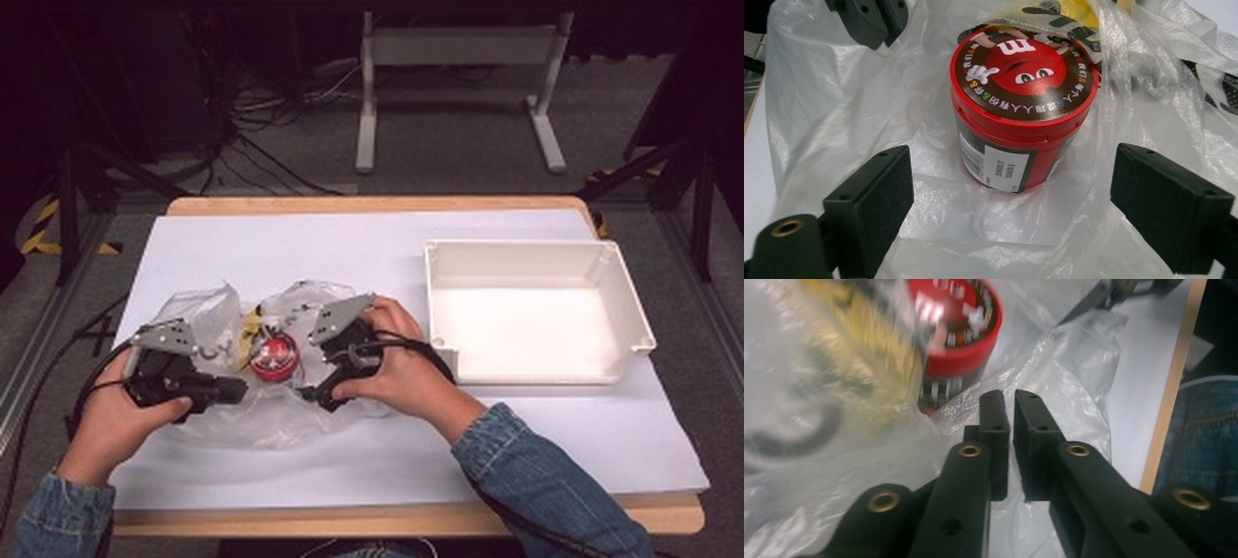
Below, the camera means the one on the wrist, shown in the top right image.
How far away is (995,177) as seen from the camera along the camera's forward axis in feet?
0.449

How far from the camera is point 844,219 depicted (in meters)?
0.061

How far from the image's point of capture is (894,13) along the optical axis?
12.0 cm

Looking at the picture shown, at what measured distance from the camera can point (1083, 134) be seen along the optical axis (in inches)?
6.98

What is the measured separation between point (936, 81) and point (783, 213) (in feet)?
0.422

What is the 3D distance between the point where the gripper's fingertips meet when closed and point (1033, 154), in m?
0.011

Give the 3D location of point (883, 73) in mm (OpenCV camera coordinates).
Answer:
(-86, -54, 203)

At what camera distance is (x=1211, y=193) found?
0.203 ft

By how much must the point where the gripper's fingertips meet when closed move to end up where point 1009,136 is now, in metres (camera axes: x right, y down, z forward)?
(-0.001, -0.010, -0.009)

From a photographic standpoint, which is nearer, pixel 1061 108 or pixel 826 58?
pixel 1061 108

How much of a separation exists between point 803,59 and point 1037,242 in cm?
23.3

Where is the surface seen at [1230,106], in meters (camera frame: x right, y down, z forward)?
(0.186, -0.026, 0.195)

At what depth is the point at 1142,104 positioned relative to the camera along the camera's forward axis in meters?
0.191

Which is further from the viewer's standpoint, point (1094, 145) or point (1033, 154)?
point (1094, 145)

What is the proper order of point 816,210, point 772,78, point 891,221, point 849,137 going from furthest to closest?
point 772,78 > point 849,137 > point 816,210 > point 891,221

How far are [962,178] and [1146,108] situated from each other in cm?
14.6

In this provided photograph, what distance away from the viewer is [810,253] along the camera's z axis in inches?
1.97

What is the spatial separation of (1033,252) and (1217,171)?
5.34 inches

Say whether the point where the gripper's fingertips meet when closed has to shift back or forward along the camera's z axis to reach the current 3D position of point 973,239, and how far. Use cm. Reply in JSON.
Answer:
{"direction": "forward", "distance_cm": 2.8}

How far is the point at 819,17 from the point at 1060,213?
0.275m

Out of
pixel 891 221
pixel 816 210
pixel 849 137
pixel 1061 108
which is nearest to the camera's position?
pixel 891 221

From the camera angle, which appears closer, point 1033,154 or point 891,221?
point 891,221

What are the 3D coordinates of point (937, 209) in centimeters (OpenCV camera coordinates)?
(-3.0, 4.0, 14.8)

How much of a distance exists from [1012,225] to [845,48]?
20.3 cm

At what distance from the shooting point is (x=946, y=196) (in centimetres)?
15.2

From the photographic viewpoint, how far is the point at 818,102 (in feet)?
0.615

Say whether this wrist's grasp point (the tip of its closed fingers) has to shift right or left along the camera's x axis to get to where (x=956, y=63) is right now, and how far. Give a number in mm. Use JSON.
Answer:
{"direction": "left", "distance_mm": 24}
